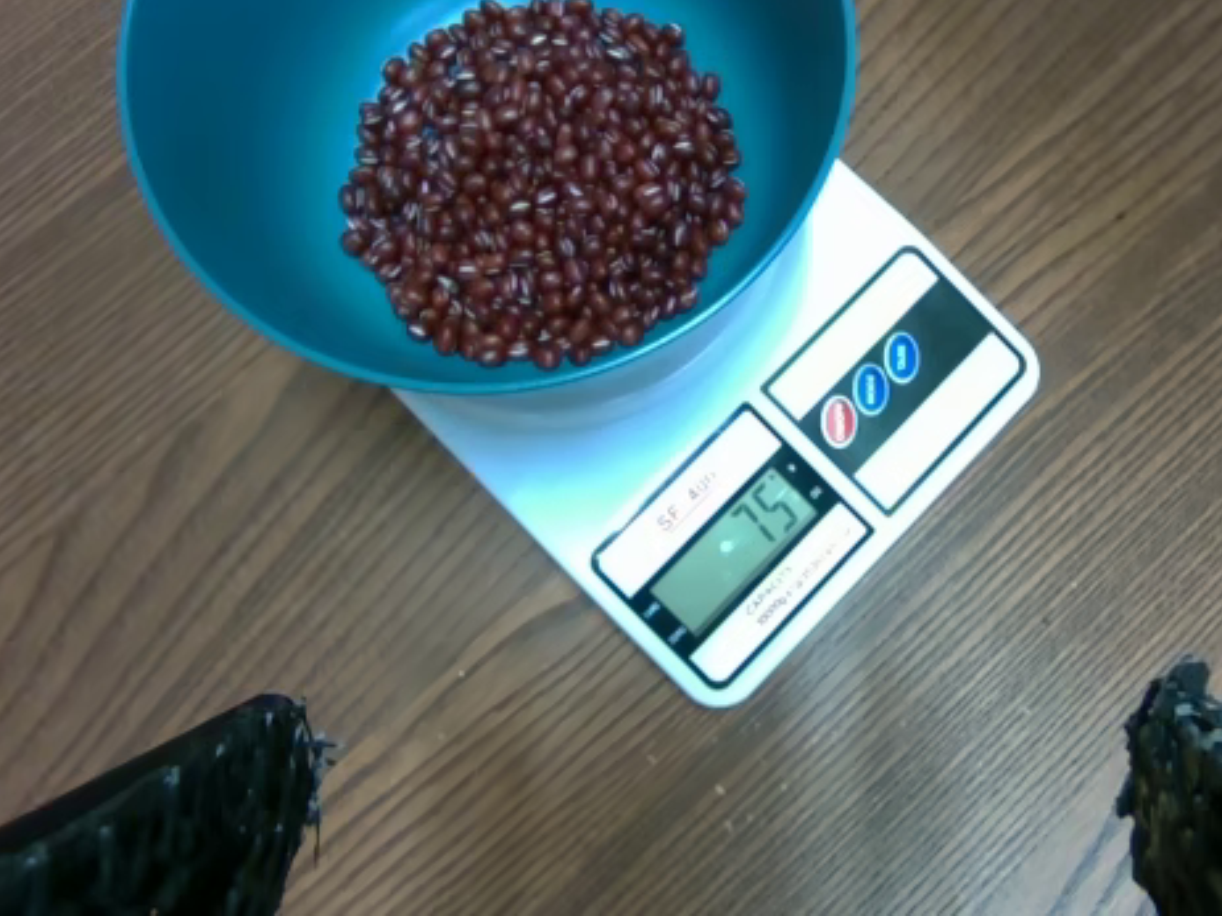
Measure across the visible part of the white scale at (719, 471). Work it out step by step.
Physical size: about 15.3 cm
Edges: (556, 562), (902, 216)
Apparent size = sqrt((902 - 556)^2 + (562 - 216)^2) = 489 px
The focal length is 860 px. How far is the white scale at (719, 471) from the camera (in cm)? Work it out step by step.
Distance = focal length * physical size / apparent size = 860 * 15.3 / 489 = 26.9 cm
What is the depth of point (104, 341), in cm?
28.6
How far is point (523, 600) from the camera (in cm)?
27.2
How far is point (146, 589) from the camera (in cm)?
27.1
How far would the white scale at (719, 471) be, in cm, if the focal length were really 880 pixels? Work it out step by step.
Distance = focal length * physical size / apparent size = 880 * 15.3 / 489 = 27.5 cm
